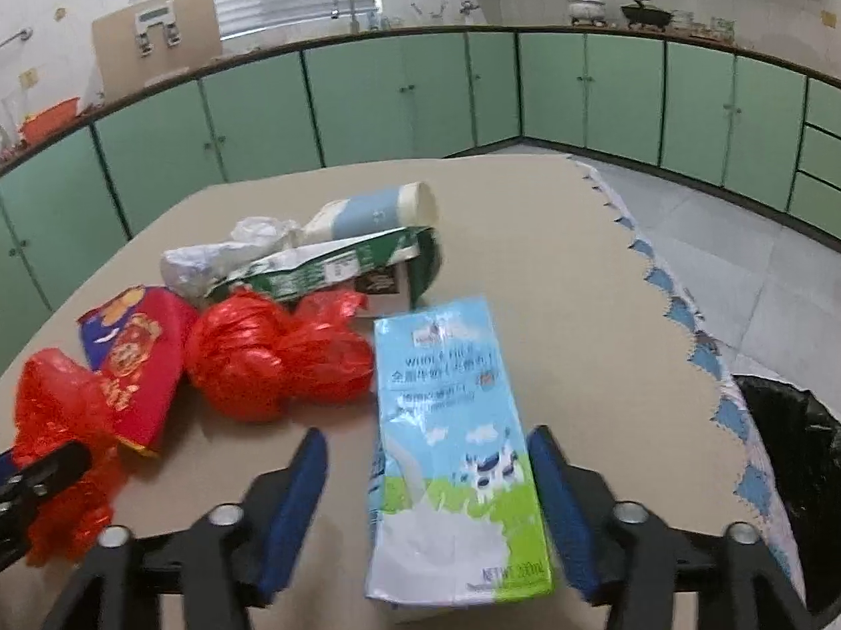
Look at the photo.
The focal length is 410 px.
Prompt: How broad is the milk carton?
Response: 4.1 cm

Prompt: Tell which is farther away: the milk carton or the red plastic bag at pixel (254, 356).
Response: The red plastic bag

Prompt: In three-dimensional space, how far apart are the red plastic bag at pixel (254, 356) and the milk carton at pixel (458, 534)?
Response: 11.8 cm

